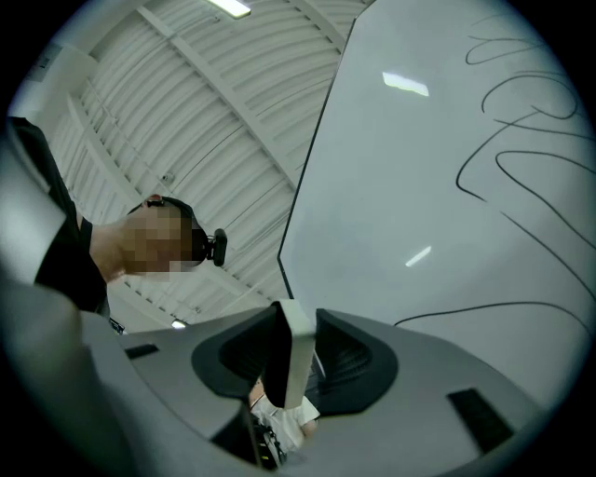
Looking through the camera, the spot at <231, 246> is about 174 centimetres away.
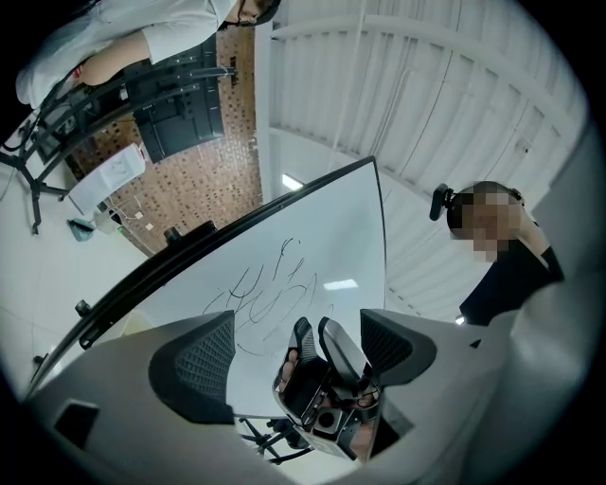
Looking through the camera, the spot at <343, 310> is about 46 centimetres away.
